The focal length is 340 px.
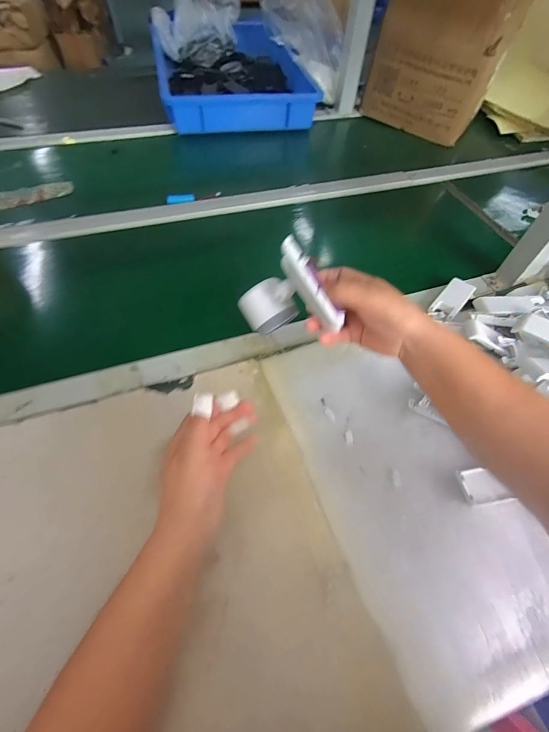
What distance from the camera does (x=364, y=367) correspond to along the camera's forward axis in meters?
0.455

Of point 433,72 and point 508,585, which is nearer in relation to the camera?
point 508,585

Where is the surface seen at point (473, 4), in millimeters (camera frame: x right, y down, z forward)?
(382, -695, 651)

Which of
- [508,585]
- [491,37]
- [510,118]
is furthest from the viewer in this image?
[510,118]

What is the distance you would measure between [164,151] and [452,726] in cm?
110.4

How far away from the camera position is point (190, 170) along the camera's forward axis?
908 mm

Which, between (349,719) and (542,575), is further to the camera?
(542,575)

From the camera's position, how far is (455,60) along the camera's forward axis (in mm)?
734

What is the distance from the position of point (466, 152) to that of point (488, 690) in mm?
1223

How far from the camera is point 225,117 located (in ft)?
2.597

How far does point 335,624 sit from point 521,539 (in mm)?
215

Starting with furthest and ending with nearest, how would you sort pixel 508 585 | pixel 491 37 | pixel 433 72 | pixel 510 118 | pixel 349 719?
pixel 510 118 > pixel 433 72 > pixel 491 37 > pixel 508 585 > pixel 349 719

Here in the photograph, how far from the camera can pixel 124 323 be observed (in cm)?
103.2

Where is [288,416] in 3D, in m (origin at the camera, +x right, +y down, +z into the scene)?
(0.017, 0.063, 0.421)

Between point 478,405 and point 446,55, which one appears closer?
point 478,405

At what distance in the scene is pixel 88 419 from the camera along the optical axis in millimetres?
412

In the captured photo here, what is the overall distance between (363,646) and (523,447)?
0.736 ft

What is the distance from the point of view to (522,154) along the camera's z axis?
929mm

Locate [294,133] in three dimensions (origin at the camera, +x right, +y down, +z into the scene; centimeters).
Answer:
(5.2, -60.0, 87.5)

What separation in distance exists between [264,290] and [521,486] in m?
0.311

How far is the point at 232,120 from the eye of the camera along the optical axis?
799mm

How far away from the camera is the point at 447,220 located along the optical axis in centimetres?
73.6

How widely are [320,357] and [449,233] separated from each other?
50.3 centimetres
